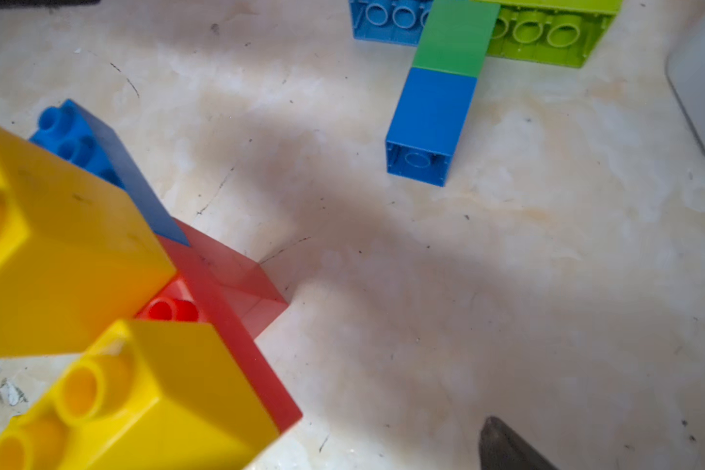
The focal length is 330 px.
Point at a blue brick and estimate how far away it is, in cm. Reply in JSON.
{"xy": [430, 114], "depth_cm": 15.1}
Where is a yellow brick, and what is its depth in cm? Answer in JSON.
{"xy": [17, 253], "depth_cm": 5.4}
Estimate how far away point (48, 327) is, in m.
0.066
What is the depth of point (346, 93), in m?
0.201
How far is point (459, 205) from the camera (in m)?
0.171
